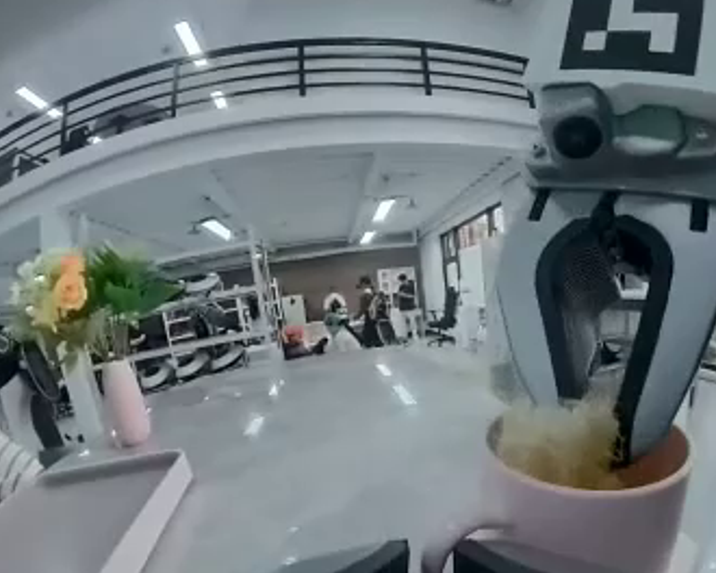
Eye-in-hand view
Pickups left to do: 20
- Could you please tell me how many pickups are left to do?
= There are 20 pickups left to do.
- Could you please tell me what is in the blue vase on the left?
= The vase is pink; it holds flowers.
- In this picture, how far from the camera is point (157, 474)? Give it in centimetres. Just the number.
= 29.0
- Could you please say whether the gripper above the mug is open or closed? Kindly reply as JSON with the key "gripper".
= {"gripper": "open"}
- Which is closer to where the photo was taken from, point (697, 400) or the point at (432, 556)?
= point at (432, 556)
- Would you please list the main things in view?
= Pink mug, robot gripper, flowers in a vase, tray, table, railing, people, office chair, ceiling lights.
